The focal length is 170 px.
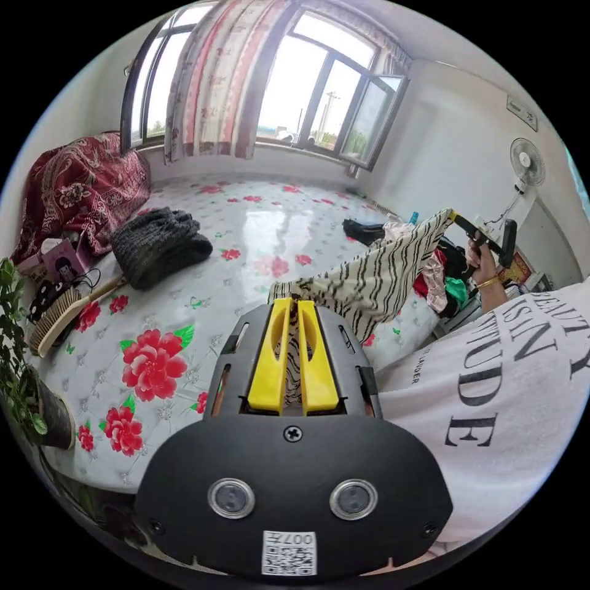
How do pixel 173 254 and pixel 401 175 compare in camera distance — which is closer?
pixel 173 254

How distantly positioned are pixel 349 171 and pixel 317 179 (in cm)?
52.5

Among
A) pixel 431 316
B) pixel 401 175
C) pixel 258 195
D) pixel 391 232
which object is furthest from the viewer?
pixel 401 175

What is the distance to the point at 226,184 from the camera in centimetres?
135.8

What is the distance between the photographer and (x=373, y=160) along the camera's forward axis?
1.656 m

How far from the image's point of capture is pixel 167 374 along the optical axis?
0.371 meters

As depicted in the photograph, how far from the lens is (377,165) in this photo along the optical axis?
6.309 ft

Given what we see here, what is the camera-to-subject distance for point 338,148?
1.910m

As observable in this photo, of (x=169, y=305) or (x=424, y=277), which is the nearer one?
(x=169, y=305)

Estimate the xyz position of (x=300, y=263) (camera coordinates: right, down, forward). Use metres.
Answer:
(0.016, -0.173, 0.815)

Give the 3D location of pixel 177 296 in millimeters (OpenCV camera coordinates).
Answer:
(-430, -13, 535)

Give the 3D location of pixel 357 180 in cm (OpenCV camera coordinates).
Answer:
(94.8, -185.3, 220.9)

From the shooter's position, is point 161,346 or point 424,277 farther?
point 424,277

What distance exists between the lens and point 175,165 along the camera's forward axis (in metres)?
1.158

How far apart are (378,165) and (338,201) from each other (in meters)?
1.148

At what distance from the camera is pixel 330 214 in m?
1.374

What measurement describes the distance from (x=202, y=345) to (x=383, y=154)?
297.1 cm

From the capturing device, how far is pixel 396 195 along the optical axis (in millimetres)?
1918

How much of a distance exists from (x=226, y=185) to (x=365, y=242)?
1.340m

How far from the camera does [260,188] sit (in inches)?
56.79

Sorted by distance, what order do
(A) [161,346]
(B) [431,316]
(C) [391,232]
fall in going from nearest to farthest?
(A) [161,346]
(B) [431,316]
(C) [391,232]

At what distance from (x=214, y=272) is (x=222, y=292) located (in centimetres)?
11.9

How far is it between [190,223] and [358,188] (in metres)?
2.731
